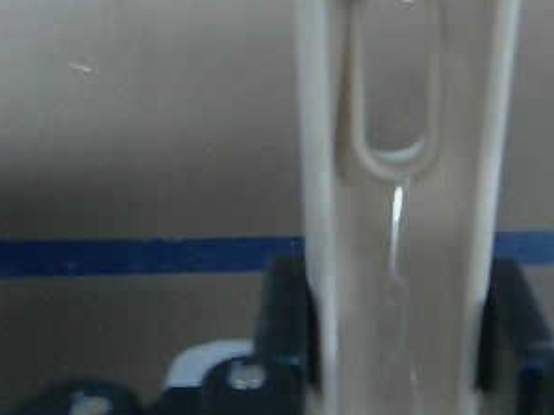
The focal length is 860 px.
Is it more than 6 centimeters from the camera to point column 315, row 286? Yes.
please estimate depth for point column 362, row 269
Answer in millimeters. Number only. 164
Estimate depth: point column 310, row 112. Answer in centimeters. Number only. 14.1
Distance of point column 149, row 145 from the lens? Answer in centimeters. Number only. 23.9
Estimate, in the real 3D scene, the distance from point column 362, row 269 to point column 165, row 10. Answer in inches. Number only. 4.2
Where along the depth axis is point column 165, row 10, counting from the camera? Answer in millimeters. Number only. 234
